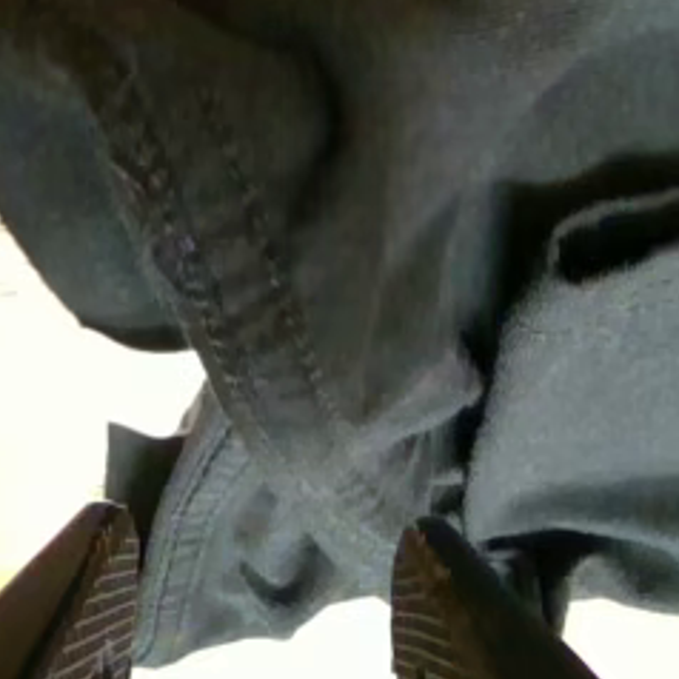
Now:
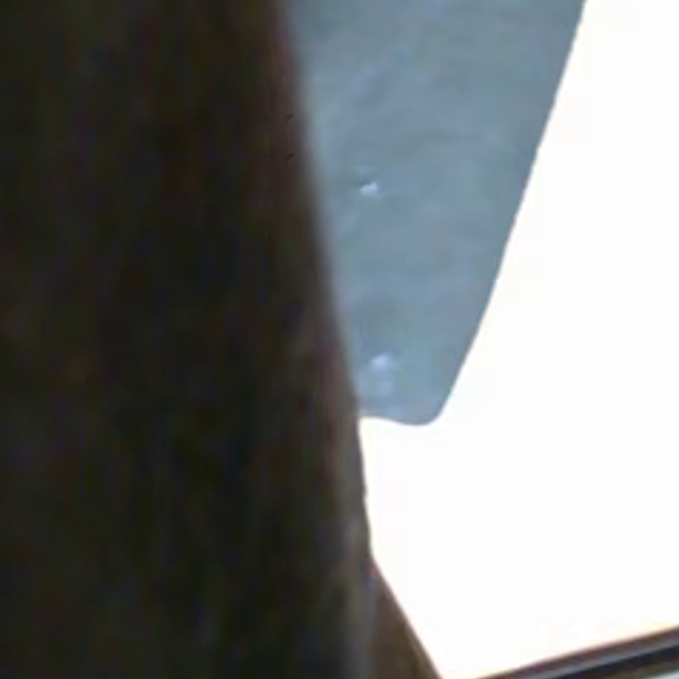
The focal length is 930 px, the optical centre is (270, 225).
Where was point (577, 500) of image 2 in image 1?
out of view
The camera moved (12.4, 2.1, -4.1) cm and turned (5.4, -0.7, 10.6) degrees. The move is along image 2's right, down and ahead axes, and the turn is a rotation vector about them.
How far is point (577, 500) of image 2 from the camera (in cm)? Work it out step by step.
Same point in image 1: out of view, so can't triangulate
Depth by eye ≈ 33.7 cm
